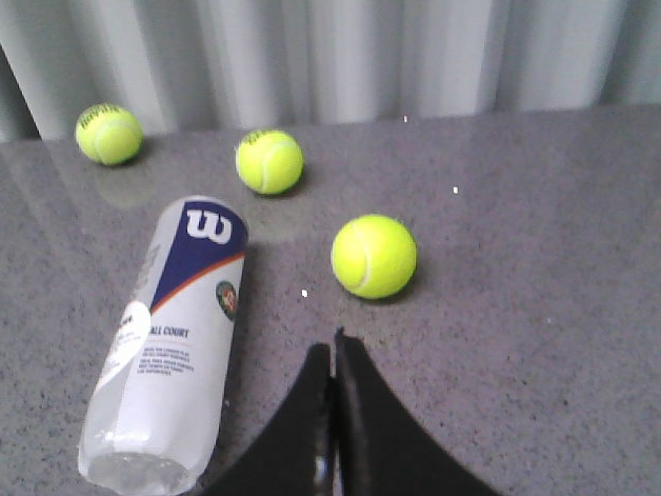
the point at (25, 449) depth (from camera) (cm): 33.6
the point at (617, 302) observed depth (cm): 40.7
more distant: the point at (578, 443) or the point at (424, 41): point at (424, 41)
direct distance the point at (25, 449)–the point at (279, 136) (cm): 32.9
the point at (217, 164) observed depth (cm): 59.2
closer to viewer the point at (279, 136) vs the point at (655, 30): point at (279, 136)
